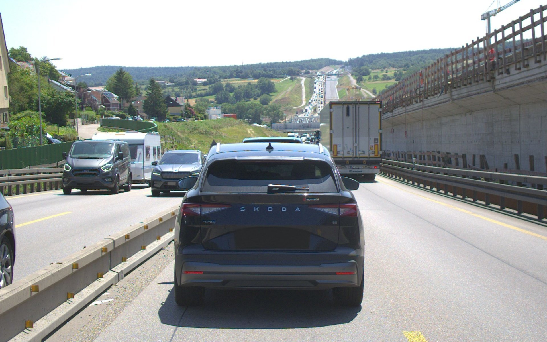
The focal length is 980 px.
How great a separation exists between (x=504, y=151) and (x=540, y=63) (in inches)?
436

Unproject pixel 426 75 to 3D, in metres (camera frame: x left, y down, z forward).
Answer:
(-9.54, -5.68, 60.31)

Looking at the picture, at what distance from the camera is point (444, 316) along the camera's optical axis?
9.04 metres

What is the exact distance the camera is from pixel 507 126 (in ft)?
139

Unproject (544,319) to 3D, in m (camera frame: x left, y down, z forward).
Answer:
(-2.50, 1.39, 8.97)

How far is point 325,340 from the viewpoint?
26.2ft

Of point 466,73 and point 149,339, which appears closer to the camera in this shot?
point 149,339

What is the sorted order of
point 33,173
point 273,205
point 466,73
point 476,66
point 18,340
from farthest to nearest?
point 466,73, point 476,66, point 33,173, point 273,205, point 18,340

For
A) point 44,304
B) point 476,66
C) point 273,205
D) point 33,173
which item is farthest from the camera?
point 476,66

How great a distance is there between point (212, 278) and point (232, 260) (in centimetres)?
25

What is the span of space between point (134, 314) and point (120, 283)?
1745 millimetres

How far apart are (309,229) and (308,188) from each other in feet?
1.19

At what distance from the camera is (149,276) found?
11.9 m

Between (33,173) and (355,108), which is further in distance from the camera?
(355,108)

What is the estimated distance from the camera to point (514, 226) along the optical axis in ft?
64.8

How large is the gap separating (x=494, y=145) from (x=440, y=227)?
89.3ft

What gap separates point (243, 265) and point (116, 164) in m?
28.1

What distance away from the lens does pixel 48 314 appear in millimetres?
8021

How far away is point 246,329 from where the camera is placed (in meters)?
8.46

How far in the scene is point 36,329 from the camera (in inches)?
289

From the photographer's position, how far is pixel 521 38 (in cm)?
3395

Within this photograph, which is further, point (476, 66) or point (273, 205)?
point (476, 66)

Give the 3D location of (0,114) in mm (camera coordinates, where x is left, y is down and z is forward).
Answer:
(21973, -4249, 78951)
